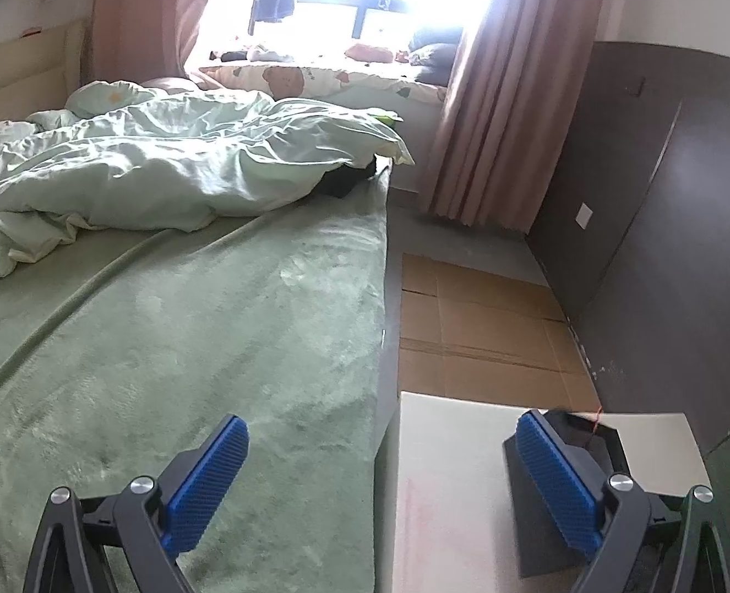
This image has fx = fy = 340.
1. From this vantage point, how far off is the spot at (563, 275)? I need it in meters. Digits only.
1.28
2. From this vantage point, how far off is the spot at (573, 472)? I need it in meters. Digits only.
0.07
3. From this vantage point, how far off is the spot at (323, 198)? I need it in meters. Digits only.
0.61
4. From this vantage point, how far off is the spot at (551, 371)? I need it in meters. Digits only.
0.98
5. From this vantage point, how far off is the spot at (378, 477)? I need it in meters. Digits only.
0.27
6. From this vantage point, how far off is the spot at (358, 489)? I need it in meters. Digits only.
0.23
